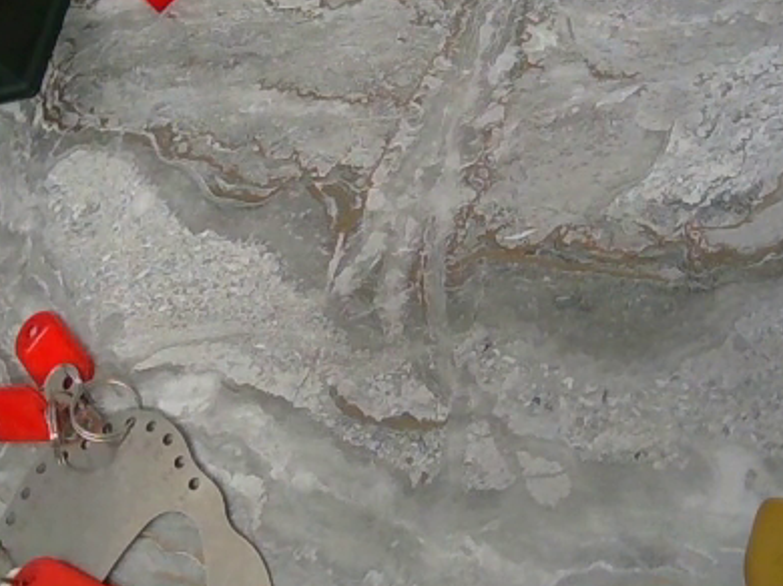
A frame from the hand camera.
What lateral offset separates the keys at pixel (55, 344) from the gripper's fingertips, in metres? A rough figure will do.
=> left 0.11 m
gripper pushed 0.3 m where it points... still short of the keys at pixel (55, 344)?
=> no
